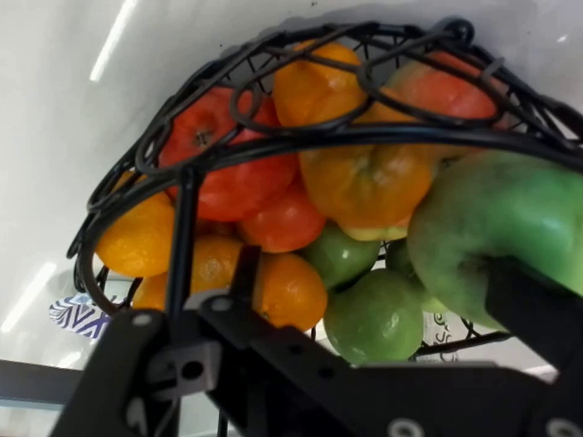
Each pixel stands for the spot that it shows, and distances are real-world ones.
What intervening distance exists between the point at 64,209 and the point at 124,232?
7.31 inches

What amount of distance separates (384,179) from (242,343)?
90mm

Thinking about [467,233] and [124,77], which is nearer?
[467,233]

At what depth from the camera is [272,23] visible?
8.48 inches

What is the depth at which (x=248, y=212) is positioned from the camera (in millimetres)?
217

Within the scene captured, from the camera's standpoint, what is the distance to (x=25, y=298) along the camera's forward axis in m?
0.514

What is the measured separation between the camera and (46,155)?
0.299 meters

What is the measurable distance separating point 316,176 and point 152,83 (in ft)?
0.408

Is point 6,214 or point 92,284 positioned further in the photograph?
point 6,214

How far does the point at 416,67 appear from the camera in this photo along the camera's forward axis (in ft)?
0.641

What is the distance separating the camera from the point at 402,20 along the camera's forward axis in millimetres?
215

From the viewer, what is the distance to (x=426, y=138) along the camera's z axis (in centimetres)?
13.4

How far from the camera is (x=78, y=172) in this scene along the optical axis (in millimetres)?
314

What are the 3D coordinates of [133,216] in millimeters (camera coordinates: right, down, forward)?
(-73, -1, 205)

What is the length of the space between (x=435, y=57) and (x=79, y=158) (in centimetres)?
23.5

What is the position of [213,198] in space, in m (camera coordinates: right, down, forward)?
(-0.035, -0.009, 0.202)

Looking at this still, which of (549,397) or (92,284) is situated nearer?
(549,397)
